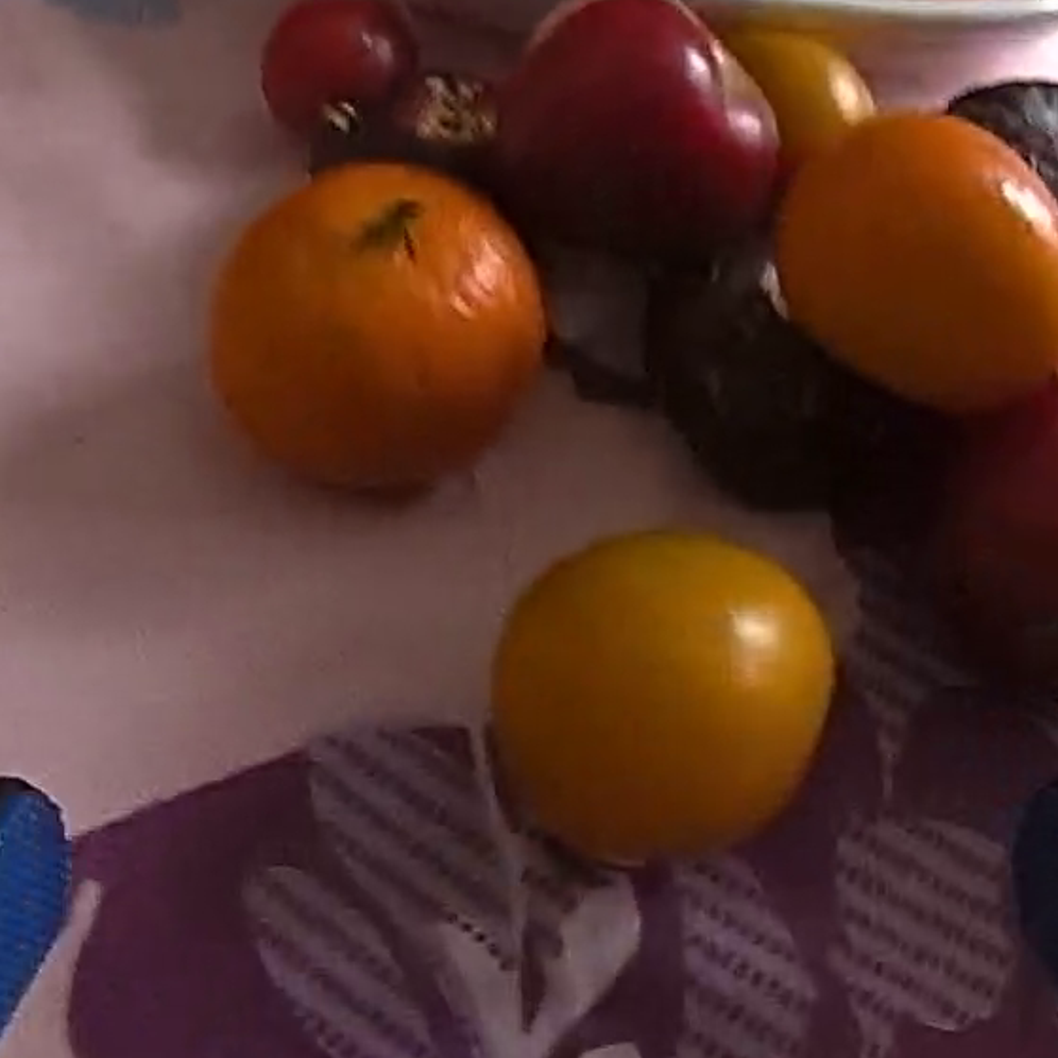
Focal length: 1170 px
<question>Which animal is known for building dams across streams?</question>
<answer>The beaver</answer>
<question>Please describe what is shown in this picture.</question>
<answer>Several round, orange, yellow and red fruits or vegetables, along with some dark objects, rest on a pale surface with a purple leaf-patterned area.</answer>
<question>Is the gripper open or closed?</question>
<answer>The gripper is open.</answer>
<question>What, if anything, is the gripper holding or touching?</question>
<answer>Nothing</answer>
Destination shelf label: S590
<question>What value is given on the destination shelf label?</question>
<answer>The destination shelf label is S590.</answer>
<question>In the real world, how wide is the yellow tomato located at (662, 694), in millimeters?</question>
<answer>38</answer>
<question>Estimate the distance from the camera to the yellow tomato located at (662, 694). Measure in millimeters.</question>
<answer>115</answer>
